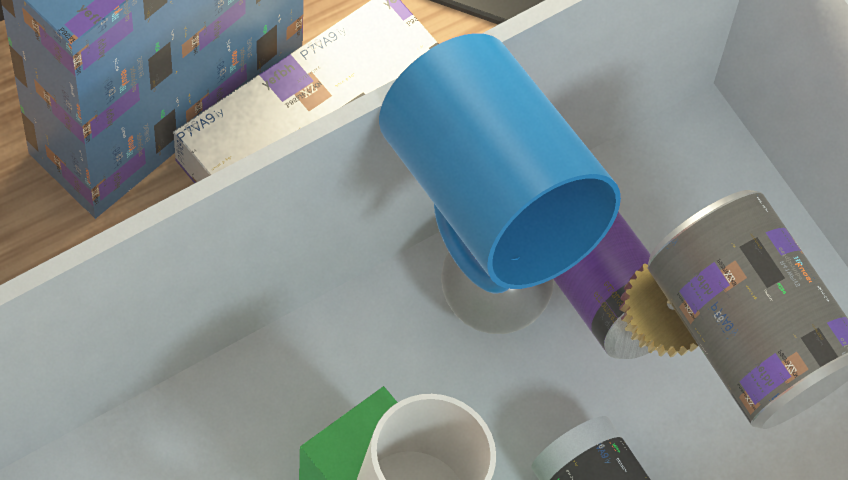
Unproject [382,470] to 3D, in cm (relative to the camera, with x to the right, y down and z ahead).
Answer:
(-2.3, 12.7, 154.1)

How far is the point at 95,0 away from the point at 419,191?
234 millimetres

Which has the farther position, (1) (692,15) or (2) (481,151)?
(1) (692,15)

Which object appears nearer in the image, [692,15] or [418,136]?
[418,136]

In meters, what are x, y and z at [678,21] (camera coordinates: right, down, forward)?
(0.148, -0.127, 1.623)

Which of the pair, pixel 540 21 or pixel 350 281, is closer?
pixel 540 21

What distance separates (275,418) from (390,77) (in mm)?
221

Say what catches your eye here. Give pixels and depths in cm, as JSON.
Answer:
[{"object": "can", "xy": [754, 307], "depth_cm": 145.6}]

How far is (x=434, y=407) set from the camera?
1.488m

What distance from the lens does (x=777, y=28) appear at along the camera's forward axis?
5.316 ft

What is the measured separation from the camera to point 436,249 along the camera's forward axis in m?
1.689

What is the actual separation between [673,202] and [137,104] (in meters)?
0.338

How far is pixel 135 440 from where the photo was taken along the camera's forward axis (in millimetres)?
1628

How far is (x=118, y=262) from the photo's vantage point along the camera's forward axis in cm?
146.3

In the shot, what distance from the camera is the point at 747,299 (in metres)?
1.458

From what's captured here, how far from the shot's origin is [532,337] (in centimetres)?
166.8

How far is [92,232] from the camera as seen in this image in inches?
66.35

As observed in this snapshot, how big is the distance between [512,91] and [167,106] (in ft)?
0.906
